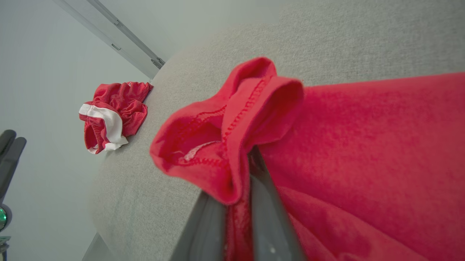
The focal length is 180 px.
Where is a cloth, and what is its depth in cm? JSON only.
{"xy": [113, 113], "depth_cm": 32.0}
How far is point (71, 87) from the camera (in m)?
0.697
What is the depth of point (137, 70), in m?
0.883
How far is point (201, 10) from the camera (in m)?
0.732
